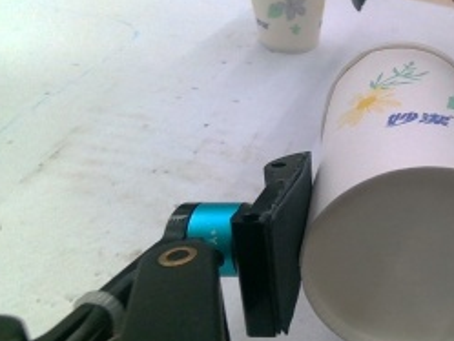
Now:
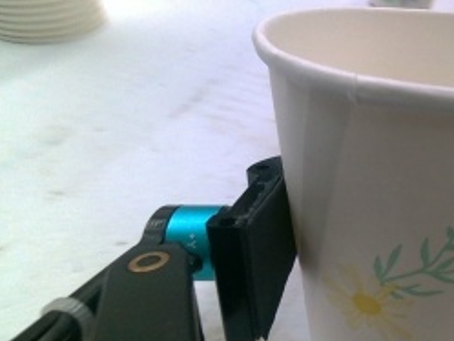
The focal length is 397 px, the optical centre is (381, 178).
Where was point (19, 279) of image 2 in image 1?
out of view
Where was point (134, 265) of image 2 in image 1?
on the gripper
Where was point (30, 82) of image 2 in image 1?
out of view
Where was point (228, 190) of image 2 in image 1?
[96, 265]
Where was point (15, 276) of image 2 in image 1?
out of view
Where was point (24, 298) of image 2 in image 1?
out of view
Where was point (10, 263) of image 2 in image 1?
out of view
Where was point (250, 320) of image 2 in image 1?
on the gripper
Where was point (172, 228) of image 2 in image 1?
on the gripper
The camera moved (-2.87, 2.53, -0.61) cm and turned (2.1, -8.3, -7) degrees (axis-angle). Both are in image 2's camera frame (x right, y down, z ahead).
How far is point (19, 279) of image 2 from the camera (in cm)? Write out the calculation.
In image 1: out of view, so can't triangulate
Depth ≈ 15.0 cm
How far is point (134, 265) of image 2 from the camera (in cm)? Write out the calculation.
In image 1: it moves with the camera, so can't triangulate
Depth ≈ 6.7 cm
